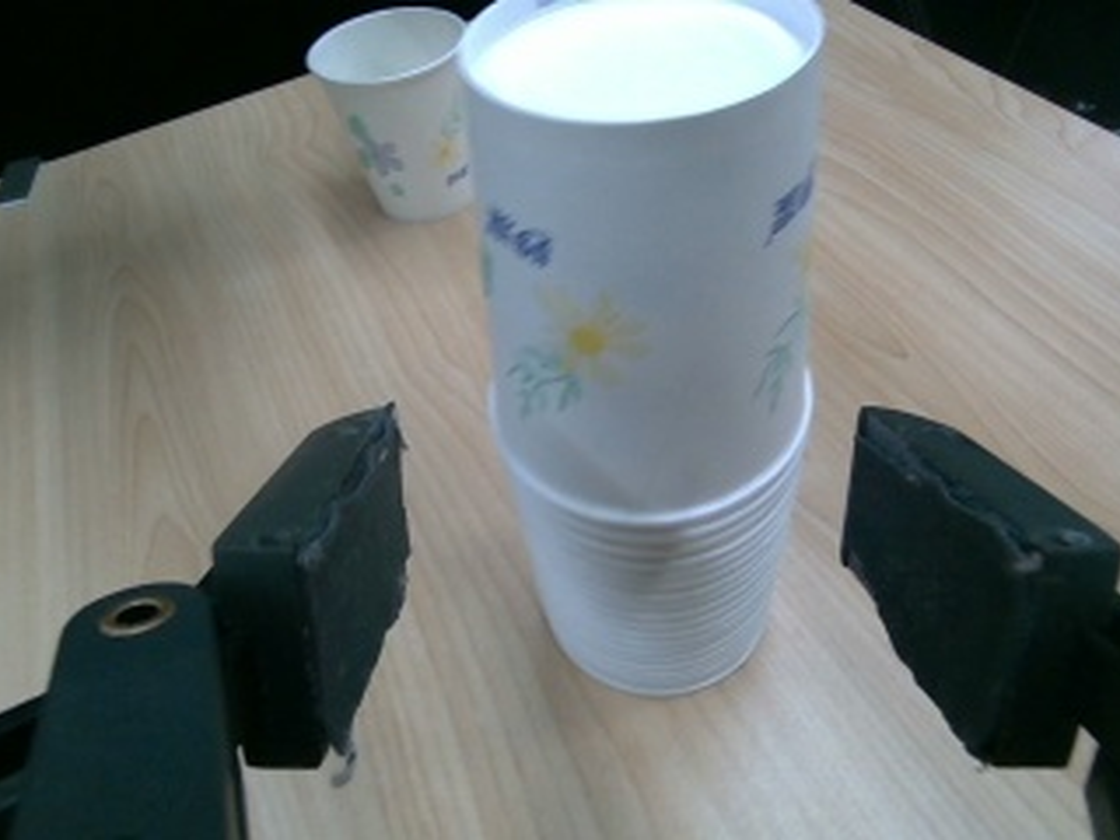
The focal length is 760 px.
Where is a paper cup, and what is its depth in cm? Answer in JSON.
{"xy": [645, 194], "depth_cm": 10.4}
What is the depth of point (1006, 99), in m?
0.404
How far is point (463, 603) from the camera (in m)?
0.254
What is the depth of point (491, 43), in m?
0.117
